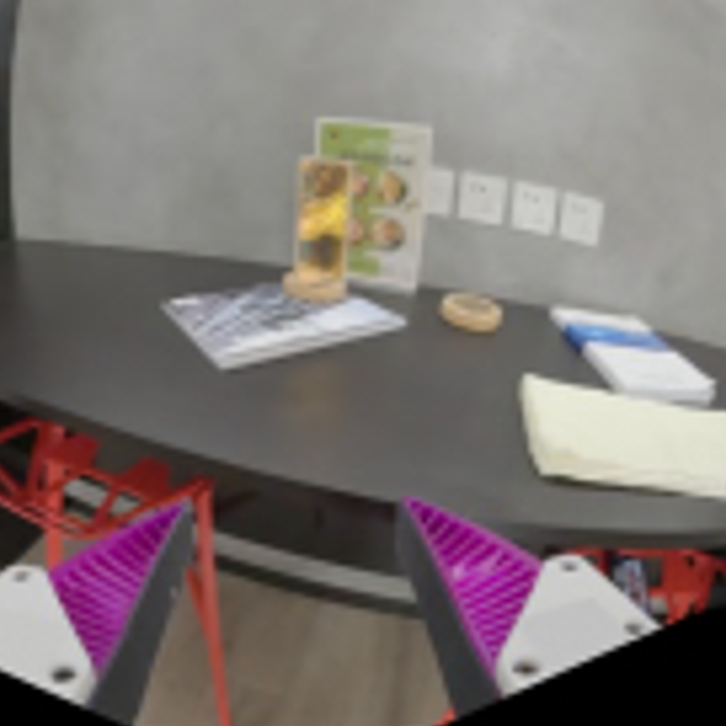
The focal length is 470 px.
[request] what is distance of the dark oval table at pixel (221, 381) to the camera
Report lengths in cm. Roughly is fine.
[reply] 51 cm.
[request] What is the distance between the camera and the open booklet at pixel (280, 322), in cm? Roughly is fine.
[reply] 65 cm.
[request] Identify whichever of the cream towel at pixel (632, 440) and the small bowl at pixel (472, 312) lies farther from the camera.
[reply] The small bowl.
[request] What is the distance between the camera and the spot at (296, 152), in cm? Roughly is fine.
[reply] 84 cm.
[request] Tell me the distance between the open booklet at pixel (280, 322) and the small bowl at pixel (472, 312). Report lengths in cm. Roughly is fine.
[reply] 33 cm.
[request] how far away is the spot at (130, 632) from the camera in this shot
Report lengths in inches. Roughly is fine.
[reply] 3 in.
